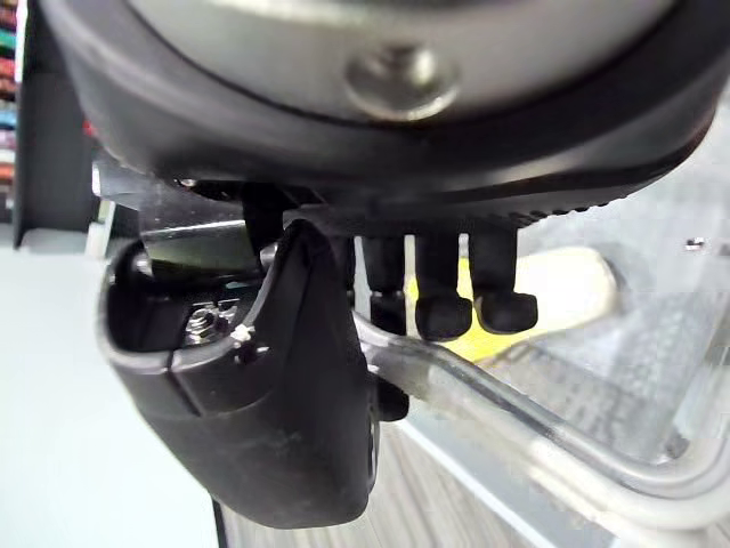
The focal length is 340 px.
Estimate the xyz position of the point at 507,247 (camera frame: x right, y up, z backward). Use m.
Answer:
(0.045, 0.011, -0.114)

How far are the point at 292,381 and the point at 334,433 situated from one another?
0.073 feet

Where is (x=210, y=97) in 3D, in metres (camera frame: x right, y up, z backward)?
(-0.021, 0.024, -0.045)

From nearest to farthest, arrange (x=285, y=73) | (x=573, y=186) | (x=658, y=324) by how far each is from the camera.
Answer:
(x=285, y=73) → (x=573, y=186) → (x=658, y=324)

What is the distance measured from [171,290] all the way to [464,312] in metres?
0.089

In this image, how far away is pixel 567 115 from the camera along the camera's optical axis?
51 mm

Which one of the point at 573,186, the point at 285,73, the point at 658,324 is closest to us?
the point at 285,73

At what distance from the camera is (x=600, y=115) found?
51mm

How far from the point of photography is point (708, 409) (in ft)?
0.342

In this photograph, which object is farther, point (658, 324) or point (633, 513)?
point (658, 324)

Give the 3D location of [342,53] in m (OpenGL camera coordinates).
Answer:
(-0.004, 0.028, -0.042)

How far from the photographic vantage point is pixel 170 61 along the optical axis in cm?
4.4

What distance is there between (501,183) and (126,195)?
6.7 cm

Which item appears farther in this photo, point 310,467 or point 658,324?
point 658,324

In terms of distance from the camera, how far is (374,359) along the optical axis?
113 mm

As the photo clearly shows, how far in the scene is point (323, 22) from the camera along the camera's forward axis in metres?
0.040

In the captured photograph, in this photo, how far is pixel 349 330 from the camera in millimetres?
83

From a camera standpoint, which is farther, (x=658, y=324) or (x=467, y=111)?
(x=658, y=324)

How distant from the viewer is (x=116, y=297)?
2.29 inches

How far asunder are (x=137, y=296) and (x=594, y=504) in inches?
4.60

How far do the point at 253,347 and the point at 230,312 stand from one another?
1.3 centimetres

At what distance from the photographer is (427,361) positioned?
0.110 m

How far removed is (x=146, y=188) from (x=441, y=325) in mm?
91
